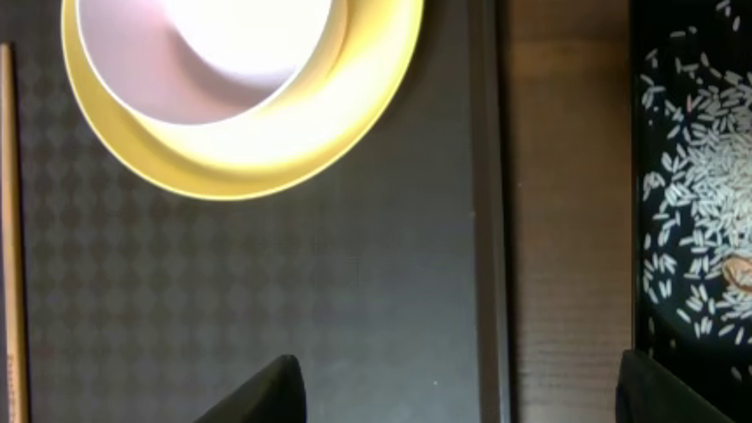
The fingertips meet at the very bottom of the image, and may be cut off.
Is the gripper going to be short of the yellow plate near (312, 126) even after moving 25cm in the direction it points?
no

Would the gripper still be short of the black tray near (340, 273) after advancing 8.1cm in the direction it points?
yes

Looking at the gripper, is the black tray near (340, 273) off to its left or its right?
left

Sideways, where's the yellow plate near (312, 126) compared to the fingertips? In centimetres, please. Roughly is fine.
7 to the left

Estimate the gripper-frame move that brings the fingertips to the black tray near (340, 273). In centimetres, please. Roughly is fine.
5 to the left, 7 down and 16 forward

